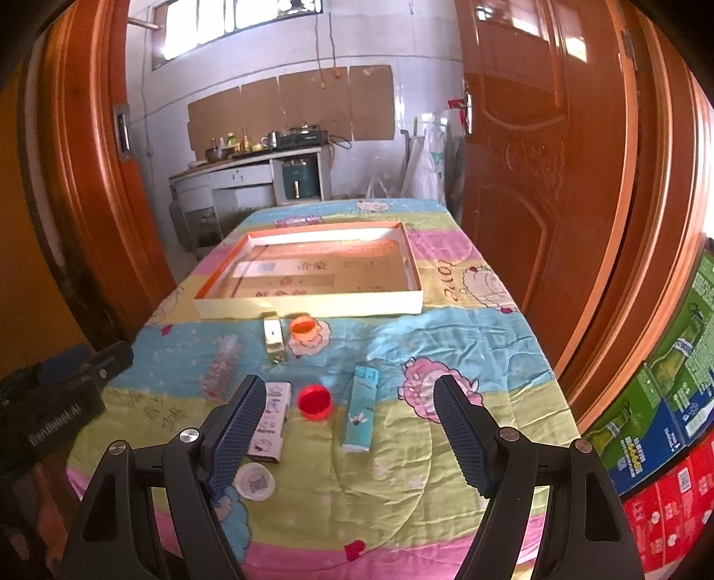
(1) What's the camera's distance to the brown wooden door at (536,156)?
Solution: 0.512 m
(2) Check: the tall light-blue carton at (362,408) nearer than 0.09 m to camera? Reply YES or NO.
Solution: NO
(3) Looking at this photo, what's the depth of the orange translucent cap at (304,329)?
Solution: 0.308 m
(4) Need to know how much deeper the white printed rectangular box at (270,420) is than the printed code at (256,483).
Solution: 0.040 m
